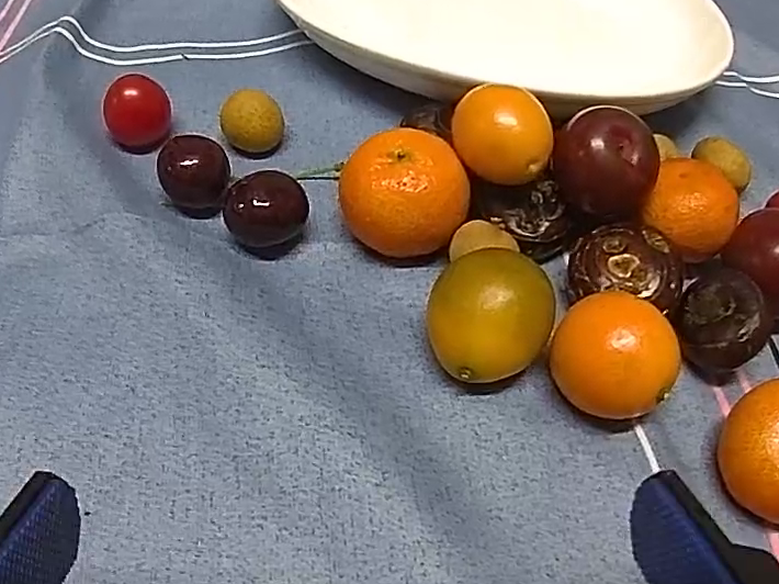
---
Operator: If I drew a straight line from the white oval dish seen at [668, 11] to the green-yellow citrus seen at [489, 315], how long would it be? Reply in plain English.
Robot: Around 28.3 cm, point to point.
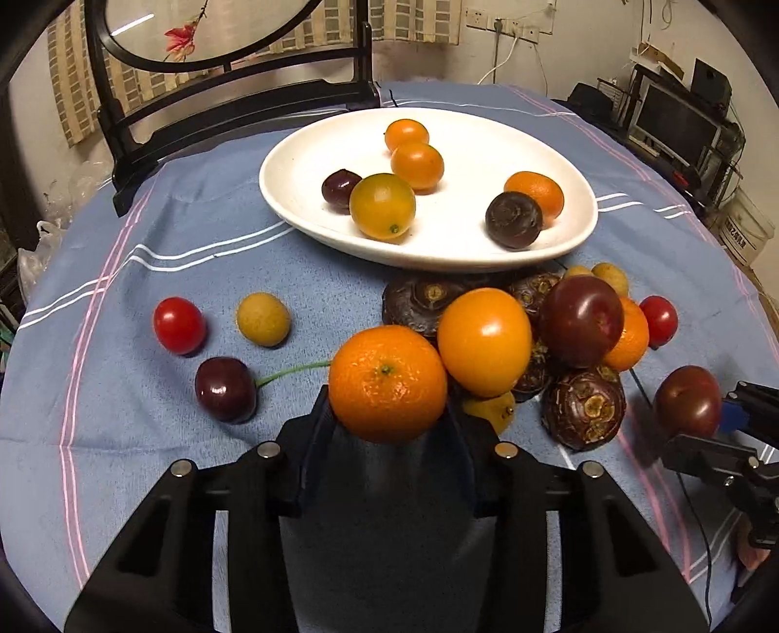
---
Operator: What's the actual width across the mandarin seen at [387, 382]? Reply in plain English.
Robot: About 4.1 cm.
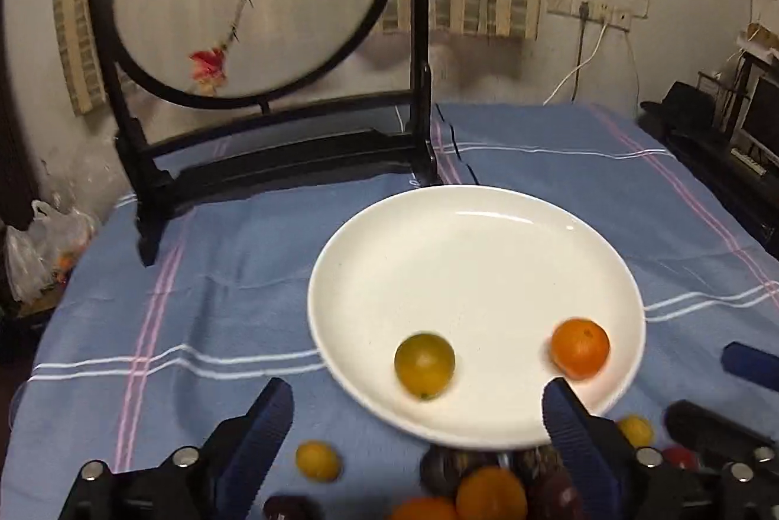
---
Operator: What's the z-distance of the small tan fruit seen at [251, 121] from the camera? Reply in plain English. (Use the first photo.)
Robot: Looks like 26.0 cm.
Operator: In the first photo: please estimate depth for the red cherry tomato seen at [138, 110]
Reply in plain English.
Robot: About 25.9 cm.
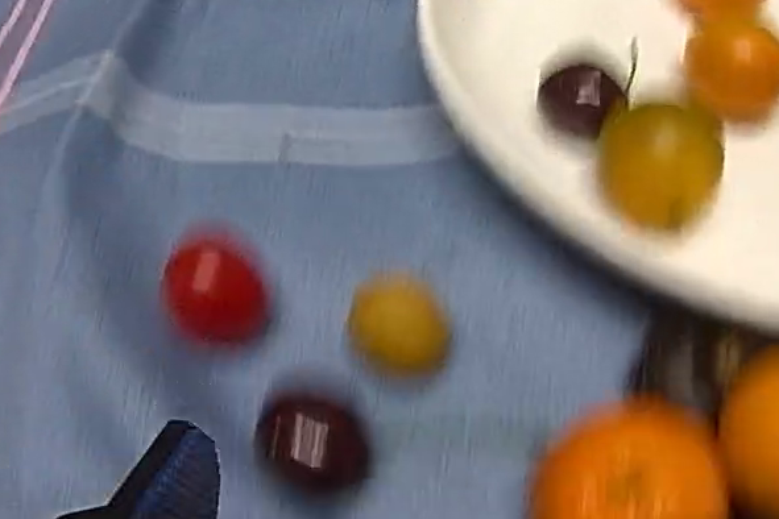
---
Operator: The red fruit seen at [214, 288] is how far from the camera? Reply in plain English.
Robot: Approximately 19.4 cm.
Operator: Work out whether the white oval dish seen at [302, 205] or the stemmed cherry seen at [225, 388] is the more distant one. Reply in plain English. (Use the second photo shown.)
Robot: The white oval dish is further.
